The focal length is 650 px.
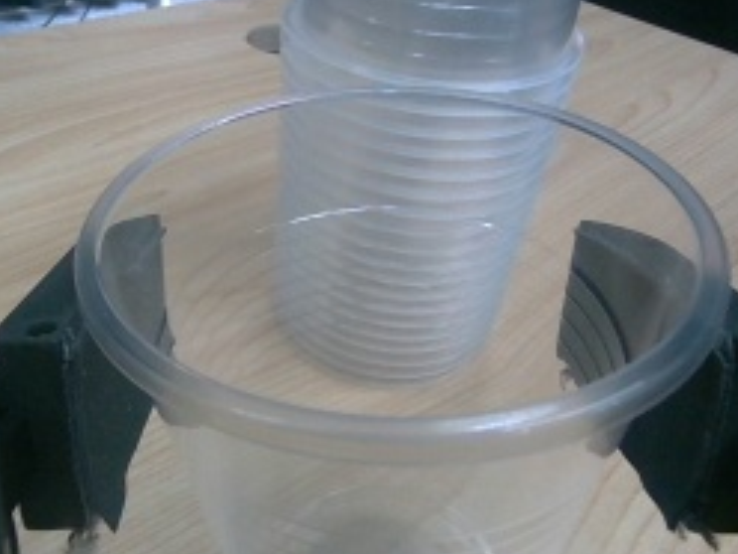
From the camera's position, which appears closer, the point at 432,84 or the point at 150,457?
the point at 432,84

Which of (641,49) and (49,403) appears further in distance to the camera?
(641,49)

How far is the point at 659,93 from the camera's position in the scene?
1.233 feet

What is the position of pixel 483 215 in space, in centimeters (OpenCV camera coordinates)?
(2.6, -1.4, 15.2)

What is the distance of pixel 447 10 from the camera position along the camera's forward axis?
12.2 centimetres

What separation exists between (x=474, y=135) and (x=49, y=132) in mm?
212

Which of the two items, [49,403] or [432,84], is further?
[432,84]

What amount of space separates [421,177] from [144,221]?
0.07 m

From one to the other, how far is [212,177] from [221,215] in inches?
0.45

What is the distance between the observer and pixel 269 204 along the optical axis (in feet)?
0.47

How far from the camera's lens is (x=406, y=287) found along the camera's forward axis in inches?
6.36

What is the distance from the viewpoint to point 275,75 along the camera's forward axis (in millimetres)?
338

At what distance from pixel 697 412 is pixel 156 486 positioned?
0.398 ft

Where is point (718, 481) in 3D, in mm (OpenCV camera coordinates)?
(40, 24, 80)

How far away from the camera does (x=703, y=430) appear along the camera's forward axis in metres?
0.08

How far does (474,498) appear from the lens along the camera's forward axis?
0.07 meters

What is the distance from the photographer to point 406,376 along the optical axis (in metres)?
0.18
